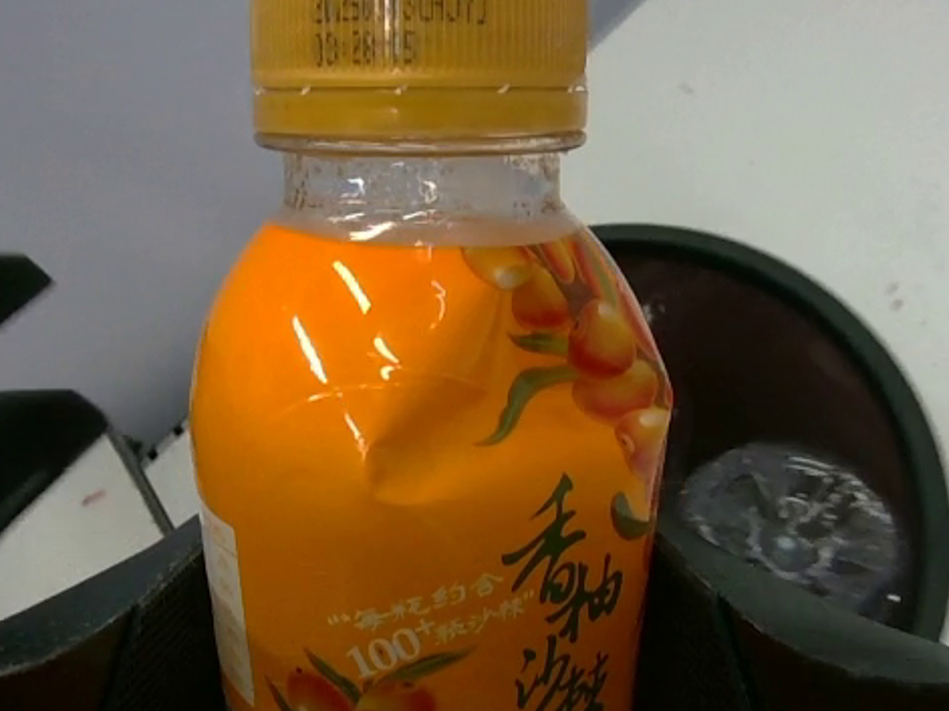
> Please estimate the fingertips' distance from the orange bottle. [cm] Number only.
6.9
